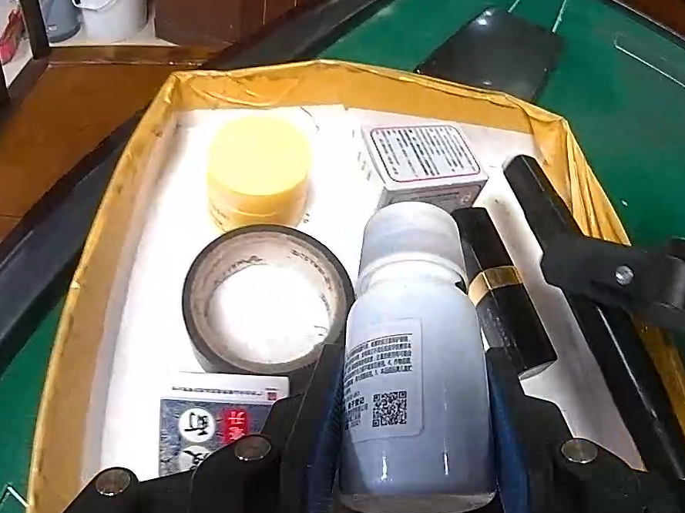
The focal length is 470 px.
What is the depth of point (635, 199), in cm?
26.7
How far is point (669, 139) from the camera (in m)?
0.329
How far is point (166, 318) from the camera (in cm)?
14.5
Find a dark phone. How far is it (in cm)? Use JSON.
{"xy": [498, 50], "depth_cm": 31.9}
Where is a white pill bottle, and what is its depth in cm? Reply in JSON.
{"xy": [417, 429], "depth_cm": 9.0}
